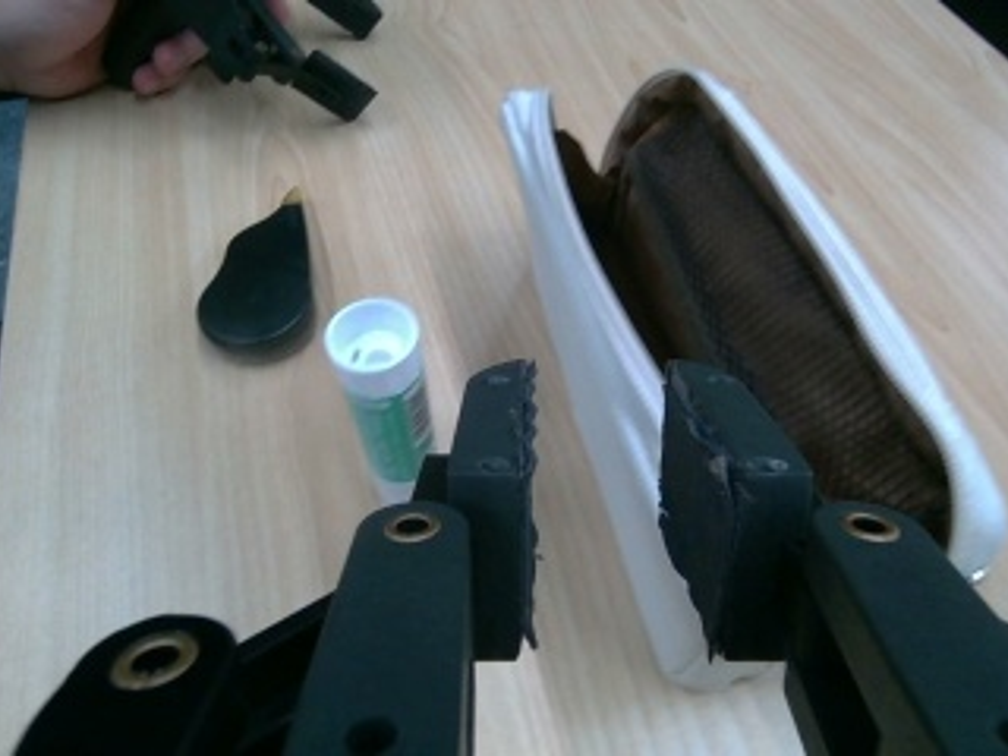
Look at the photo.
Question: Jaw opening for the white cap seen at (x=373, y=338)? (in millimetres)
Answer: 26 millimetres

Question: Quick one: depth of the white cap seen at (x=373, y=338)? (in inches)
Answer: 7.5 inches

